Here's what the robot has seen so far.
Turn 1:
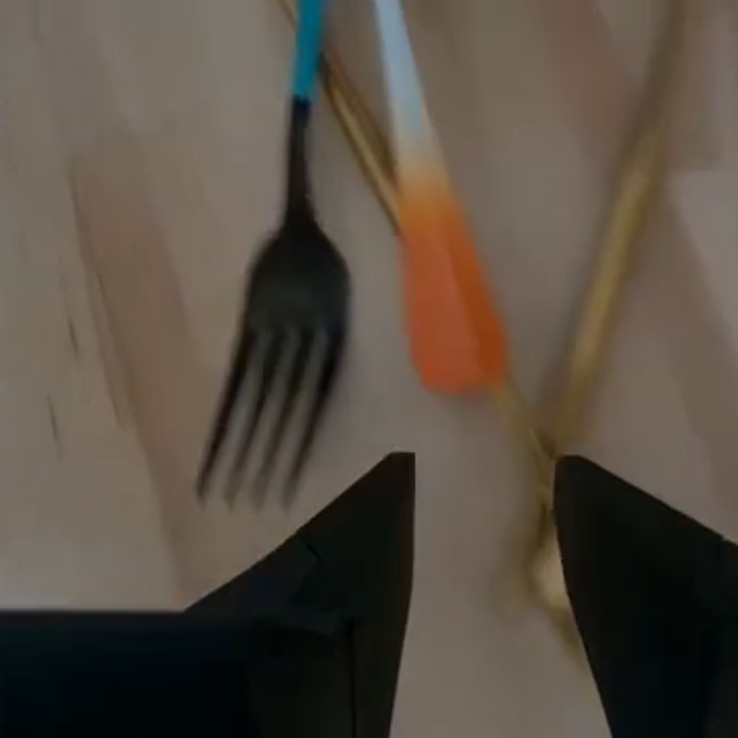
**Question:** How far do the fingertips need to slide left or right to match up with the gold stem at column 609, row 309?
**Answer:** Right by 1.1 inches

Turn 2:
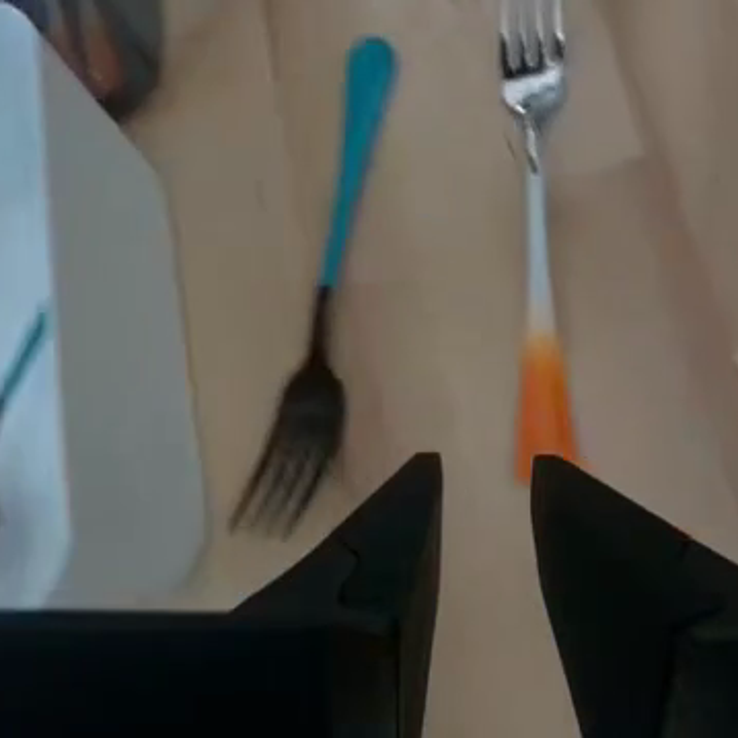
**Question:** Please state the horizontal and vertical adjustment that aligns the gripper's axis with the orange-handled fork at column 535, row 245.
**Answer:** Right by 1.0 inches, up by 0.7 inches

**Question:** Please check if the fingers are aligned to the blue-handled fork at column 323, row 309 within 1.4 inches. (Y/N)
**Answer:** N

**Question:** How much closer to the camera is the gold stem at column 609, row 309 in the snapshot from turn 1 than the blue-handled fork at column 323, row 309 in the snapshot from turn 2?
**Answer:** 3.9 inches

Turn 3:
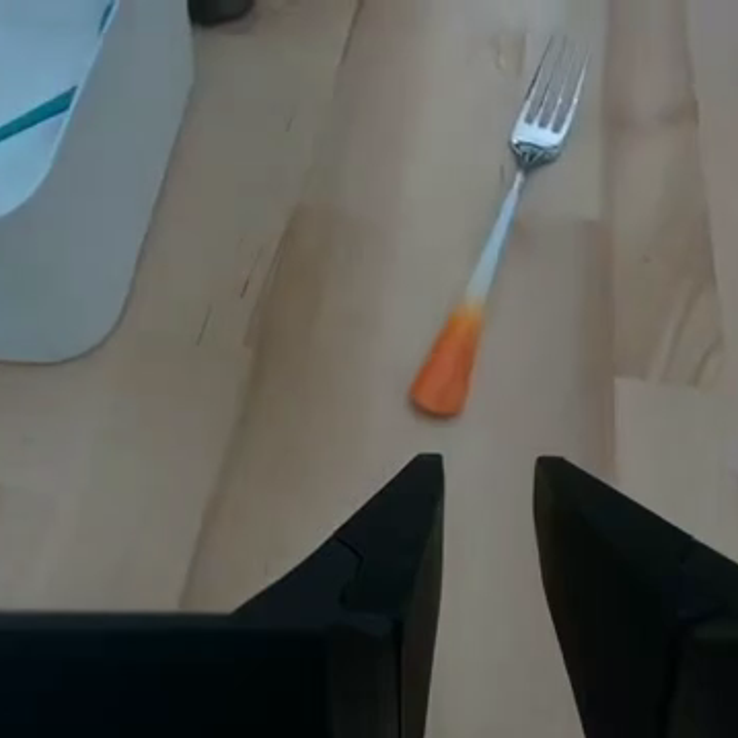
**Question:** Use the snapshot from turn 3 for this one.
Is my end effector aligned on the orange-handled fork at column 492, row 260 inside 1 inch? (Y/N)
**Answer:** Y

